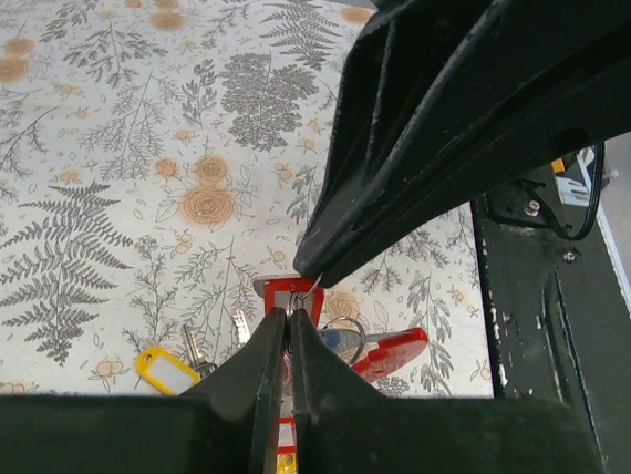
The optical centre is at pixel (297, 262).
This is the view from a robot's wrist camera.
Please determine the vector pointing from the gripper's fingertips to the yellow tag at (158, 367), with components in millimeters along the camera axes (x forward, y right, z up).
(137, -88, -52)
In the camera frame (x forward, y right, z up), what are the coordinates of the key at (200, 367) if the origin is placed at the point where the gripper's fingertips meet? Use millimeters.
(140, -60, -53)
